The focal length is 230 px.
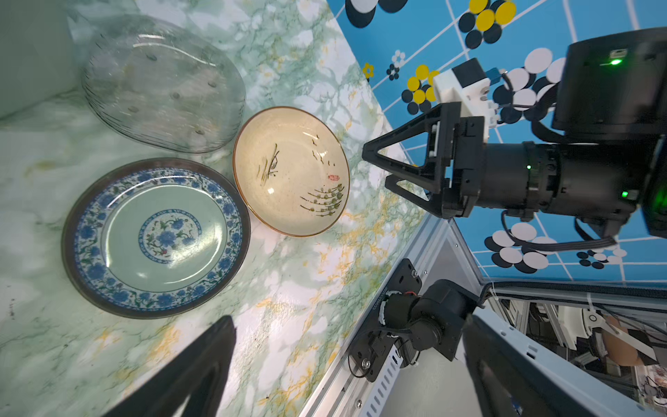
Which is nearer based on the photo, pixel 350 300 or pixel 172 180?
pixel 172 180

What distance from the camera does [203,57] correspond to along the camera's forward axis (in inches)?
12.05

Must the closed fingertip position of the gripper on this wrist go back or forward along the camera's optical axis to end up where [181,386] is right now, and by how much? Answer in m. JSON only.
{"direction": "back", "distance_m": 0.028}

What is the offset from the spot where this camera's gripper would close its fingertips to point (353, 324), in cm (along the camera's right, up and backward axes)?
(0.9, -14.5, -28.1)

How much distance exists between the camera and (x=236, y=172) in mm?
276

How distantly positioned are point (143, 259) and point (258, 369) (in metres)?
0.174

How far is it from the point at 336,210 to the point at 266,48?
26.4cm

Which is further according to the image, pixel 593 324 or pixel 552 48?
pixel 593 324

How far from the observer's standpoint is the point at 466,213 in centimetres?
21.6

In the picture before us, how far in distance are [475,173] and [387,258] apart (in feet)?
0.967

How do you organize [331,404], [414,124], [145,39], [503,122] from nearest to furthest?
[414,124] < [145,39] < [331,404] < [503,122]

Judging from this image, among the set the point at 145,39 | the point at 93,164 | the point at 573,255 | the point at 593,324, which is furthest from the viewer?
the point at 593,324

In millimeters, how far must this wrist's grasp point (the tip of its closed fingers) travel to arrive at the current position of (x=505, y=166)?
180

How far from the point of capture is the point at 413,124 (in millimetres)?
205

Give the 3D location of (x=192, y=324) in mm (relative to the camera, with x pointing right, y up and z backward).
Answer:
(-167, -131, -249)

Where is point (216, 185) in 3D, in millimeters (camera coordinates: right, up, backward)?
(-159, 10, -280)

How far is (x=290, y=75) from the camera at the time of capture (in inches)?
15.26

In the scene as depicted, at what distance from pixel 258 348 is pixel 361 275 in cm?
18.4

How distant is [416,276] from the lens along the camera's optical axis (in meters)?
0.476

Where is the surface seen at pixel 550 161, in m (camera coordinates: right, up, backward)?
(0.162, 0.024, -0.186)

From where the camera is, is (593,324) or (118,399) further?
(593,324)

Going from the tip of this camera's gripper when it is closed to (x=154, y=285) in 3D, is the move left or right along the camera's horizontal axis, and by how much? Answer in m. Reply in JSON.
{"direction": "left", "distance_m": 0.196}

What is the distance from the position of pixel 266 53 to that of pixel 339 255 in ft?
1.060

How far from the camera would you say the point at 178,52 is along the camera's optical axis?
0.945ft

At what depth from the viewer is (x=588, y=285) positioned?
49.1 centimetres

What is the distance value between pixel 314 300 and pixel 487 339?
0.296 metres

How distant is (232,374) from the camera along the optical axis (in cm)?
26.3
